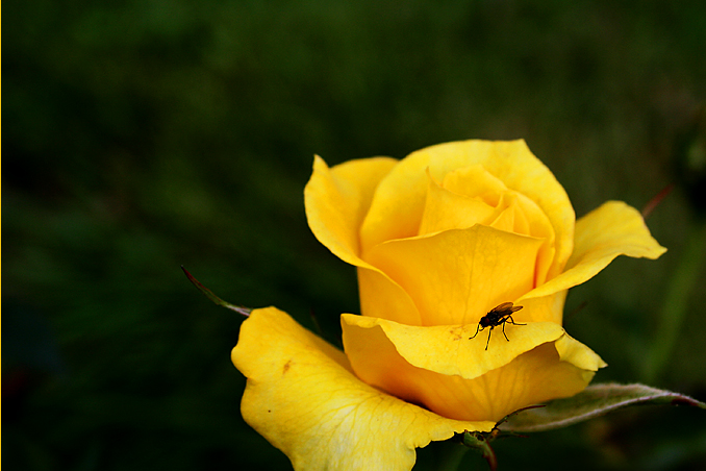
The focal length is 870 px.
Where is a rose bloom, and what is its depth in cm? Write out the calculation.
Pixel: (429, 310)
Edges: (279, 447), (563, 191)
Size in the image = sqrt((563 - 279)^2 + (447 - 191)^2) = 382 px
Real size: about 6.4 cm
Distance = focal length * real size / size in the image = 870 * 6.4 / 382 = 14.6 cm
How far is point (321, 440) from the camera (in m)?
0.137
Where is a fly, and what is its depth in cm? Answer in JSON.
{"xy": [498, 320], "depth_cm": 14.1}
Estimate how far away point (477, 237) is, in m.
0.141
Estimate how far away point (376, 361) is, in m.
0.147
